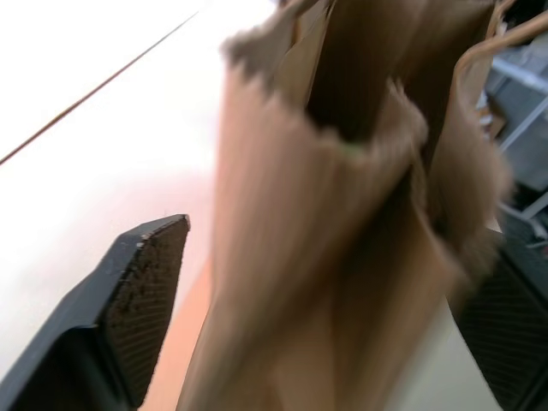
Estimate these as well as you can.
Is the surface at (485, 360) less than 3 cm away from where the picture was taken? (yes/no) no
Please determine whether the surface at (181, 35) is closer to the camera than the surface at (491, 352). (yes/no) no
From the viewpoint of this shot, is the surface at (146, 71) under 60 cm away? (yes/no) yes
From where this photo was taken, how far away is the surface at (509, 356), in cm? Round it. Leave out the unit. 7
